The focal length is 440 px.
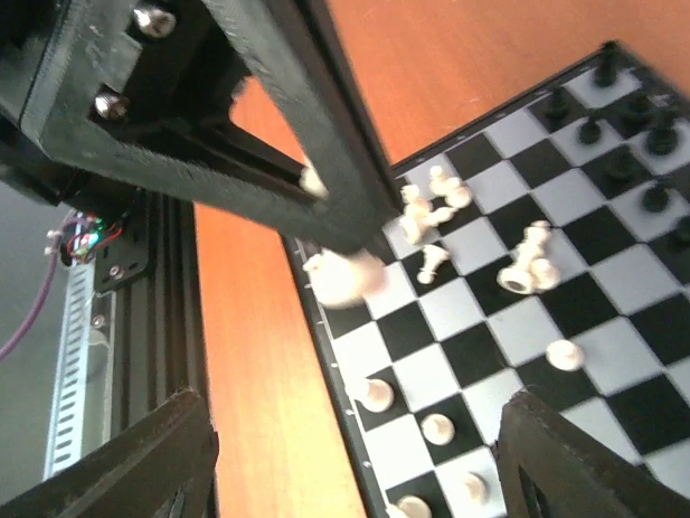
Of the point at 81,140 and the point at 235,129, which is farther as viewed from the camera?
the point at 235,129

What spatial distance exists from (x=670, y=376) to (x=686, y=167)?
0.404 ft

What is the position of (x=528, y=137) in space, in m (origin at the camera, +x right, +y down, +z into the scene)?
(0.127, -0.084, 0.300)

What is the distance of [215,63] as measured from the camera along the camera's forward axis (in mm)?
115

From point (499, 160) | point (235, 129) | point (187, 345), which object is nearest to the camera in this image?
point (235, 129)

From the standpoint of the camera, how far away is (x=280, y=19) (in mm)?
81

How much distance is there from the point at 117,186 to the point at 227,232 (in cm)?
13.8

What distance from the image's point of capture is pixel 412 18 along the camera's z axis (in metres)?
0.423

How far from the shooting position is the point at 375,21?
44.2cm

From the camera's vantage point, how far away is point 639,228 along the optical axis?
247 millimetres

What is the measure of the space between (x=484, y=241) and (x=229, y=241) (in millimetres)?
224

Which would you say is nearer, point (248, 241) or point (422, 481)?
point (422, 481)

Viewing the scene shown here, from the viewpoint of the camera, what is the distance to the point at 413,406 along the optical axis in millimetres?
256

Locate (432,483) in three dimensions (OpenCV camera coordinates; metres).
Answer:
(0.047, 0.122, 0.236)

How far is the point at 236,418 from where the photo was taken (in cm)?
31.8

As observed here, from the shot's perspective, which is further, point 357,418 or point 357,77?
point 357,77

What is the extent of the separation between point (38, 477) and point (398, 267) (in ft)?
1.169

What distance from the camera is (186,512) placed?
8.0 cm

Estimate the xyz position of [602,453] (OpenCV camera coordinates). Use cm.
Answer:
(3.8, 2.8, 6.3)

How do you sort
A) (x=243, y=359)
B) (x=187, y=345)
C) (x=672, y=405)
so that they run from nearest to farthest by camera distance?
(x=672, y=405), (x=243, y=359), (x=187, y=345)

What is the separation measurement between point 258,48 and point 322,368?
23.8 cm

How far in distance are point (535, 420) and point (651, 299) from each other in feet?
0.669

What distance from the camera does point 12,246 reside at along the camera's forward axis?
54.2 cm
